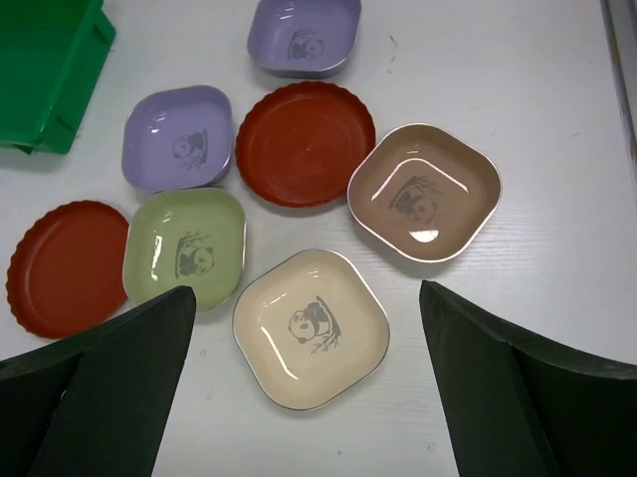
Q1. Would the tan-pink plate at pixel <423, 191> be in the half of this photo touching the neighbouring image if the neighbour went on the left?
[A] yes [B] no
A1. B

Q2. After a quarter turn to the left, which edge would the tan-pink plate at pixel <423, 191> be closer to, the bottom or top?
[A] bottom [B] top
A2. B

